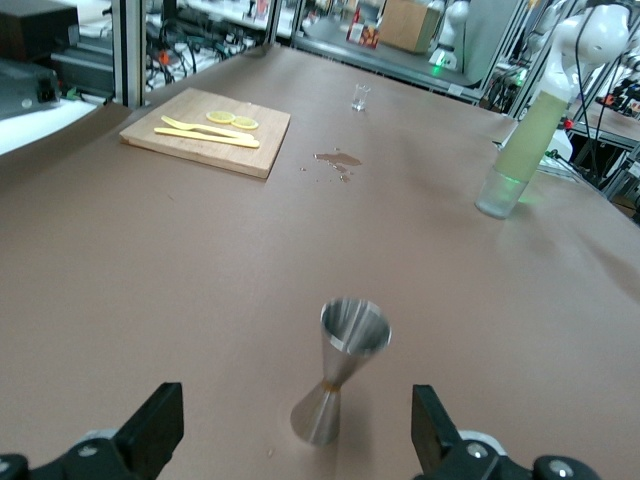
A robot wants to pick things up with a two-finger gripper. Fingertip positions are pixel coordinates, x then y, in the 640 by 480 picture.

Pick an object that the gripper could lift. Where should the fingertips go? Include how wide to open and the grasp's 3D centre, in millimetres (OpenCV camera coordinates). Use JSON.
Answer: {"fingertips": [[297, 331], [389, 375]], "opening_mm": 70, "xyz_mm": [13, 76, 269]}

